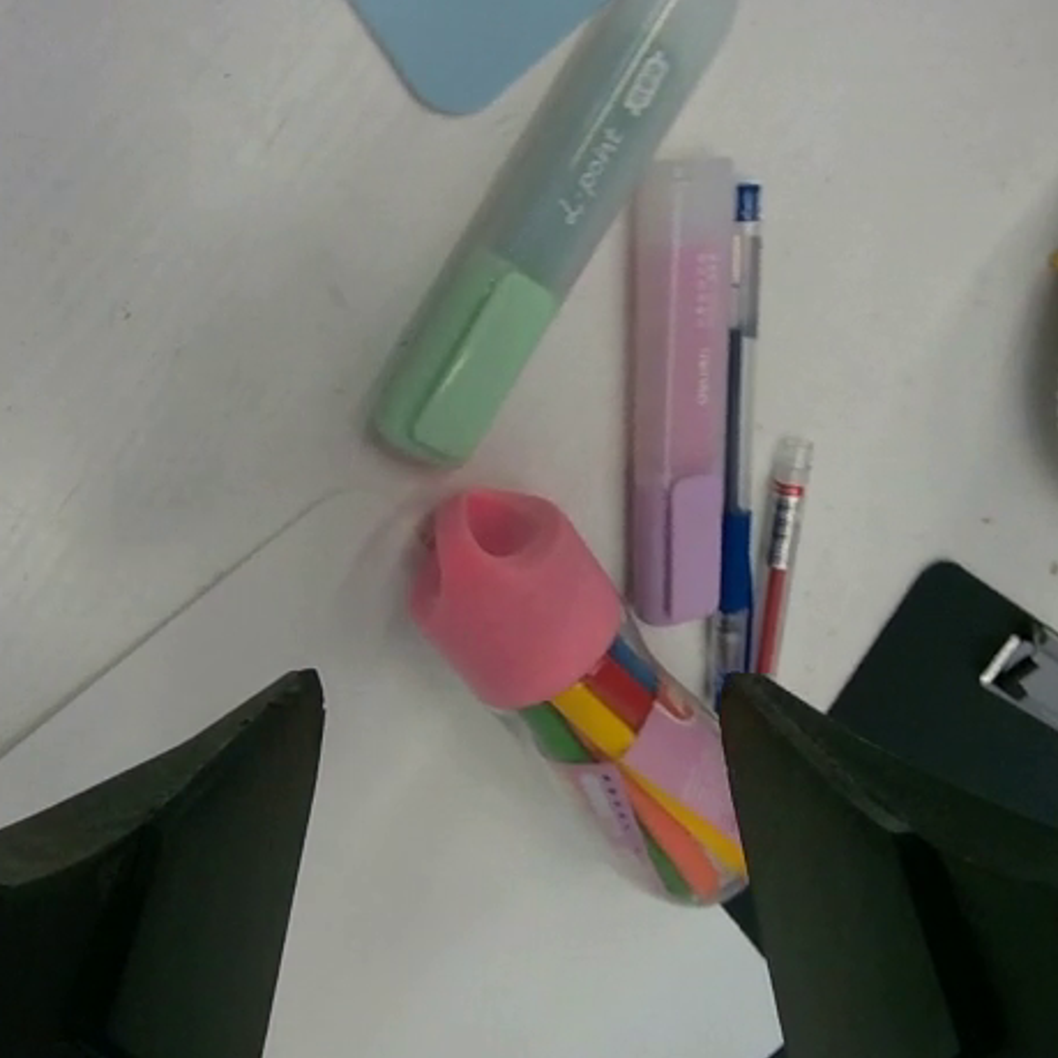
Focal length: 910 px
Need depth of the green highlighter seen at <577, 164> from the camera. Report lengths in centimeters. 18.7 cm
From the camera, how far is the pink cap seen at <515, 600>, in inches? 7.5 in
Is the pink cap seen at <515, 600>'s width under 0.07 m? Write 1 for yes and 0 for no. 1
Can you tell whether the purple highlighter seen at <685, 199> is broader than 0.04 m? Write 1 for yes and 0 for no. 0
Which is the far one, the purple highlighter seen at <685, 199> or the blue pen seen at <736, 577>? The blue pen
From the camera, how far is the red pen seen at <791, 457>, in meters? 0.250 m
